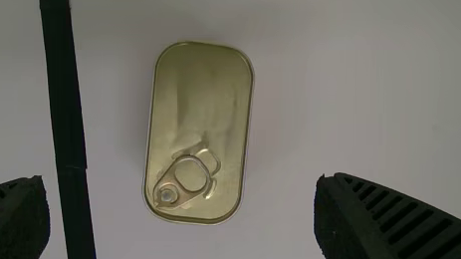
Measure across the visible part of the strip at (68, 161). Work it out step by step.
Physical size ≈ 1.9 cm
Edges: (56, 163), (86, 159)
Size in the image = √((86 - 56)² + (163 - 159)²) = 30 px
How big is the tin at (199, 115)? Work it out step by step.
Physical size ≈ 10.0 cm
Edges: (190, 222), (206, 43)
Size in the image = √((206 - 190)² + (222 - 43)²) = 180 px
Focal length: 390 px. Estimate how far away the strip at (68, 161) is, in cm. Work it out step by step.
Distance = focal length · physical size / size in the image = 390 · 1.9 / 30 = 24.7 cm
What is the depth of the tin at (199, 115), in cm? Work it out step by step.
Distance = focal length · physical size / size in the image = 390 · 10.0 / 180 = 21.7 cm
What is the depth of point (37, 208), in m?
0.109
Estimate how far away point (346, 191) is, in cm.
10.3
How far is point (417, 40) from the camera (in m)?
0.280
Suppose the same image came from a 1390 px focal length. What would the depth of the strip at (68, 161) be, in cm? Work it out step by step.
Distance = focal length · physical size / size in the image = 1390 · 1.9 / 30 = 88.0 cm
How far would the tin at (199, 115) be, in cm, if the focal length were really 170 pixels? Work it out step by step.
Distance = focal length · physical size / size in the image = 170 · 10.0 / 180 = 9.4 cm
